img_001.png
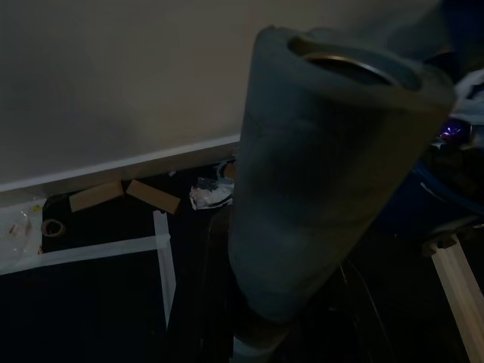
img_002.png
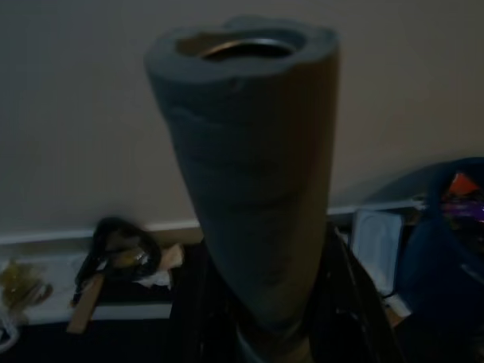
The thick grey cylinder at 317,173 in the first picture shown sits 5 cm from the camera.
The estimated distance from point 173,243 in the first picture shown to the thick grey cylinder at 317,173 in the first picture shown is 61 cm.
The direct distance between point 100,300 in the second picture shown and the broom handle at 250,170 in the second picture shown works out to 71 cm.
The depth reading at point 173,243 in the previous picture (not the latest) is 63 cm.
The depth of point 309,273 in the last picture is 7 cm.
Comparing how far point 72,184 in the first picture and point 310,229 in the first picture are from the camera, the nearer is point 310,229 in the first picture.
